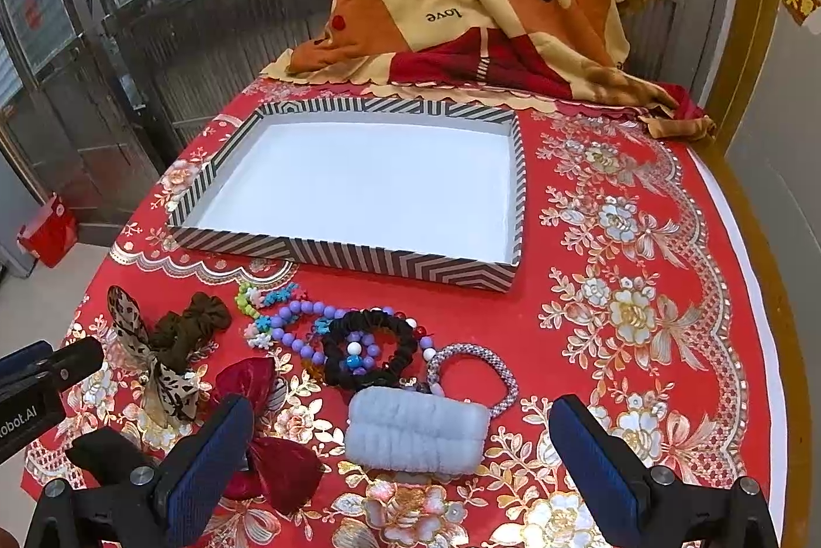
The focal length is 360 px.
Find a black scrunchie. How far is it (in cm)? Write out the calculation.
Pixel: (368, 320)
Edge pixels: (325, 354), (417, 344)
Apparent size = √((417 − 325)² + (354 − 344)²) = 93 px
Real size ≈ 6.2 cm
Depth = focal length × real size ÷ apparent size = 360 × 6.2 ÷ 93 = 24.0 cm
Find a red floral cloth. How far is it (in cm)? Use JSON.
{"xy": [624, 310], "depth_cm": 25.9}
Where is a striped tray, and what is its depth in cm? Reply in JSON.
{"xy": [472, 273], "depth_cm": 26.1}
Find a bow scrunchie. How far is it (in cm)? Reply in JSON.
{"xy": [283, 473], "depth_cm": 20.3}
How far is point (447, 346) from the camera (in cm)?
24.4
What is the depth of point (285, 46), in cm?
72.4
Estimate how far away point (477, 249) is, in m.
0.298
